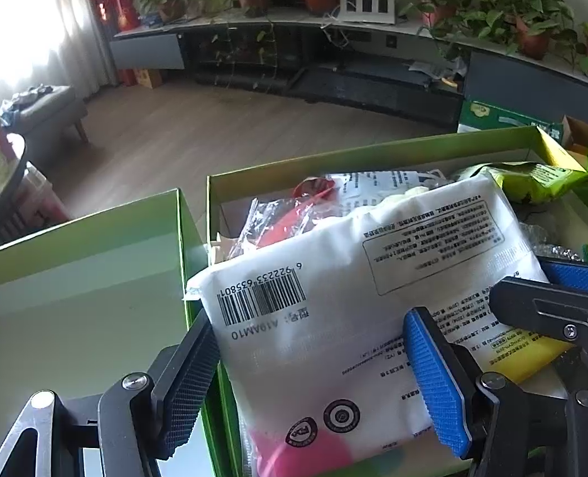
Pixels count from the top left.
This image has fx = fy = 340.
<question>If I'm looking through this camera, how far away is the white packet at pixel x=346, y=267?
A: 0.03 m
B: 0.11 m
C: 0.06 m
D: 0.22 m</question>
<answer>B</answer>
<question>need distance the surface at x=46, y=345 to the white packet at pixel x=346, y=267
A: 1.40 m
B: 0.79 m
C: 0.25 m
D: 0.44 m</question>
<answer>C</answer>
<question>How much distance separates the camera from the surface at x=368, y=220?
A: 0.18 m
B: 0.27 m
C: 0.40 m
D: 0.12 m</question>
<answer>D</answer>
<question>How far does the surface at x=437, y=461 lie from the point of view of this shot?
A: 0.69 m
B: 0.10 m
C: 0.36 m
D: 0.19 m</question>
<answer>B</answer>
<question>Work out whether the surface at x=548, y=251 or the surface at x=531, y=296 is the more distant one.
A: the surface at x=548, y=251
B: the surface at x=531, y=296</question>
<answer>A</answer>
